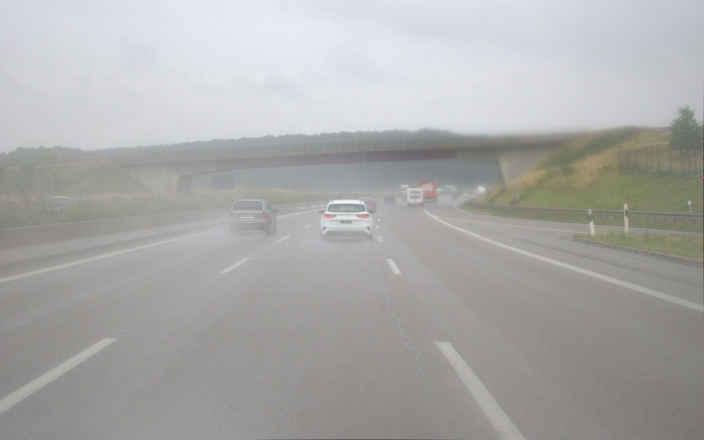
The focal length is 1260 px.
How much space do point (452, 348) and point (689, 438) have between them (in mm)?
4877

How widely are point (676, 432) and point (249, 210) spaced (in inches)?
1570

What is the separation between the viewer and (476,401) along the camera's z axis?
9337mm

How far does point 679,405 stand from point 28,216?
22838 millimetres

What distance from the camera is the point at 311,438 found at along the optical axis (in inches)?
312

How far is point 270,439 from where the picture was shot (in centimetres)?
790

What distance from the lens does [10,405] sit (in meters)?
9.10

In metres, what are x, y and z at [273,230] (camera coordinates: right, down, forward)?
(-2.88, 0.58, 47.77)

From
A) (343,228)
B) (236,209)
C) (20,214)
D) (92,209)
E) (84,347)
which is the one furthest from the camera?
(236,209)

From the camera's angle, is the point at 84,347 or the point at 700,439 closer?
the point at 700,439

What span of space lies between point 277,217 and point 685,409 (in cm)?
3878

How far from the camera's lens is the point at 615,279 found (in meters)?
23.6

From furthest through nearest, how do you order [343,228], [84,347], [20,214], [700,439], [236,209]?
[236,209], [343,228], [20,214], [84,347], [700,439]

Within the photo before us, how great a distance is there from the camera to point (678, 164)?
203ft

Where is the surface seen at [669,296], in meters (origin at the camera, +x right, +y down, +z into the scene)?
(4.95, 1.25, 19.47)

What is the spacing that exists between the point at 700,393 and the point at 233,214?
126 feet

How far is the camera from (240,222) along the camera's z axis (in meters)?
47.7

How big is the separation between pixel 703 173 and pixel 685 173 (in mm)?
839

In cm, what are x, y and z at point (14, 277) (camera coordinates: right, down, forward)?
(-619, 113, 2325)

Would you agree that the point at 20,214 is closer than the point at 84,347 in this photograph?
No

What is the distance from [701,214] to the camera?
61.9 m

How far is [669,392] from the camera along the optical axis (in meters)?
9.94

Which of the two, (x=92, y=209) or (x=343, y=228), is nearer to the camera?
(x=92, y=209)
